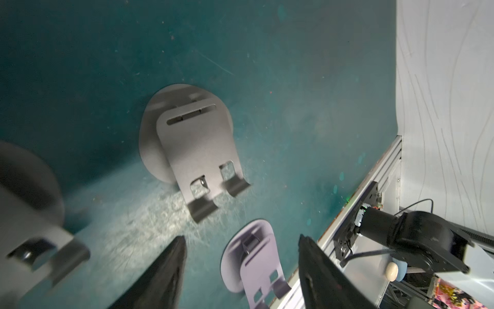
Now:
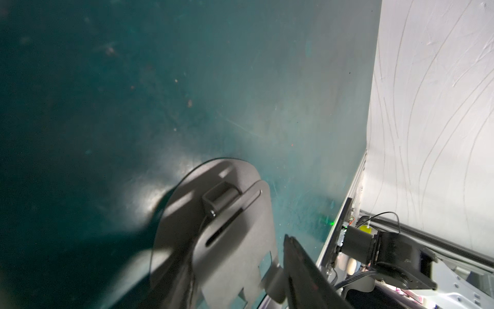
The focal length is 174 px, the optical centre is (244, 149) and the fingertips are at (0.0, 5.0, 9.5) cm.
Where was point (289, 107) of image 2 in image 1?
[264, 59]
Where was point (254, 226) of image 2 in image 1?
[215, 137]
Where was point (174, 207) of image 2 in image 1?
[154, 107]
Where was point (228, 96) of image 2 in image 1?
[201, 39]
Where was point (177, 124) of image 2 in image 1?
[164, 48]
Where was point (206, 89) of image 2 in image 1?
[184, 30]
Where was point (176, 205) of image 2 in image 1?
[155, 106]
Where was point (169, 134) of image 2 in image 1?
[158, 54]
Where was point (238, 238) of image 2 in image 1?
[198, 137]
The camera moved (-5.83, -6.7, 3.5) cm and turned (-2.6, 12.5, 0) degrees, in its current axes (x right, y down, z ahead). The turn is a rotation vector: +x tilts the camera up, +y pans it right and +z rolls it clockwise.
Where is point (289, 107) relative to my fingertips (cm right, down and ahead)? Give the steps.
Same point in image 1: (264, 59)
Lens distortion: small
Without the rotation = (264, 59) rotated by (2.6, -12.5, 0) degrees = (226, 49)
Disparity in x = 226 − 289 = -63 px
Pixels from centre = 226 − 244 = -18 px
Depth = (focal length × move right − pixels from centre × move ahead) / disparity = (174 × (-5.83) − (-18) × 3.5) / (-63) = (-1014.42 − (-63)) / (-63) = -951.42 / (-63) = 15.1 cm
Right of the camera ≈ 3.9 cm
Down from the camera ≈ -3.4 cm
Offset = (right, down, depth) − fingertips = (3.9, -3.4, 15.1) − (0.0, 5.0, 9.5) = (3.9, -8.4, 5.6) cm
Between the fingers? no
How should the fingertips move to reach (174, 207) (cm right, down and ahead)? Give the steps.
Same point in image 1: (154, 107)
Lens distortion: small
Without the rotation = (154, 107) rotated by (2.6, -12.5, 0) degrees = (97, 91)
Disparity in y = 91 − 207 = -116 px
Pixels from centre = 91 − 149 = -58 px
Depth = (focal length × move down − pixels from centre × move ahead) / disparity = (174 × (-6.7) − (-58) × 3.5) / (-116) = (-1165.8 − (-203)) / (-116) = -962.8 / (-116) = 8.3 cm
Right of the camera ≈ -3.3 cm
Down from the camera ≈ 2.6 cm
Offset = (right, down, depth) − fingertips = (-3.3, 2.6, 8.3) − (0.0, 5.0, 9.5) = (-3.3, -2.4, -1.2) cm
Between the fingers? no
